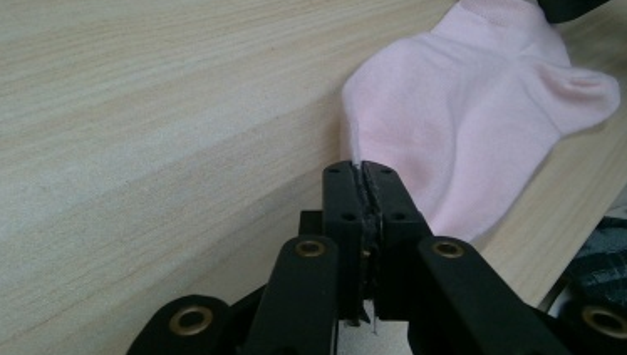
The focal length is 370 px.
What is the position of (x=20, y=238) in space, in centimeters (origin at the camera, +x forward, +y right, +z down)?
(9.2, -7.2, 1.5)

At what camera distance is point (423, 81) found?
0.449 feet

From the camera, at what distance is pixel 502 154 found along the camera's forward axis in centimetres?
14.4

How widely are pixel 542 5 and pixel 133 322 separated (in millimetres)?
227

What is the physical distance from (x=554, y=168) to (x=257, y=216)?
0.450 ft

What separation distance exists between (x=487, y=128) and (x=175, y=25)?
12.9 centimetres

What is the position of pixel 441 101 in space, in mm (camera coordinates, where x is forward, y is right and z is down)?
(134, 48, -29)

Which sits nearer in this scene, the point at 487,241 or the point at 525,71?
the point at 487,241

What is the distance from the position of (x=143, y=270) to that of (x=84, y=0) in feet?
0.316

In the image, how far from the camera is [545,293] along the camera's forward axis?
13.1 cm

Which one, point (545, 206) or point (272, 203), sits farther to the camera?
point (545, 206)

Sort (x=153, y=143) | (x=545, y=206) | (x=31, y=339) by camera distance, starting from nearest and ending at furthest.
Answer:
(x=31, y=339) < (x=153, y=143) < (x=545, y=206)

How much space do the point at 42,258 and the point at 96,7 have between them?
3.41 inches

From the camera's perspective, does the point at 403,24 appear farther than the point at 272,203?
Yes

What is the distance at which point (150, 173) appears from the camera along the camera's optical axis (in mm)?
108

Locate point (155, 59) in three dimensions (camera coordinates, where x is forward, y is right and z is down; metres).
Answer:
(0.124, -0.054, -0.040)

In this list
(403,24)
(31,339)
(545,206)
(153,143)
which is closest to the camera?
(31,339)

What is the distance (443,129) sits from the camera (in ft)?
0.417

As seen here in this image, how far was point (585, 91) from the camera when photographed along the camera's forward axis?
177mm

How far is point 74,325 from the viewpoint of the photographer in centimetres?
8.8

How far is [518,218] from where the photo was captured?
142 millimetres

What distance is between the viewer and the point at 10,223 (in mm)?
93

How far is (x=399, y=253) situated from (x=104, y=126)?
93 mm
